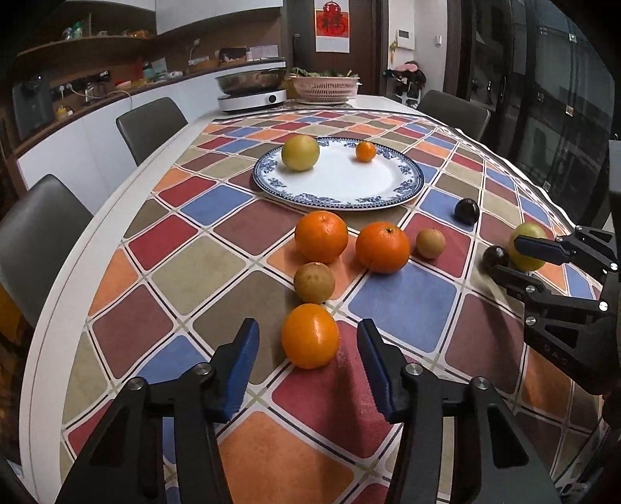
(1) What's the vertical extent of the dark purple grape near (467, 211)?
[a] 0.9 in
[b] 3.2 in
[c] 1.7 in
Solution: a
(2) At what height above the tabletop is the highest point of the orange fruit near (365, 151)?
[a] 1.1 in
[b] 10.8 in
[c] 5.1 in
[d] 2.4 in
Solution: a
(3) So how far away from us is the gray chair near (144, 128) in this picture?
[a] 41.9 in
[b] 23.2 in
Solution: b
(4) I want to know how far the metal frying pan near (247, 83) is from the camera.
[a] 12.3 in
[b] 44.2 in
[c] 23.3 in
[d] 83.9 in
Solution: c
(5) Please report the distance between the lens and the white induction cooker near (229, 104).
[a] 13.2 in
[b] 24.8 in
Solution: b
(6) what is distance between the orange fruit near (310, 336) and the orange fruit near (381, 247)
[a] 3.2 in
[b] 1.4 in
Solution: a
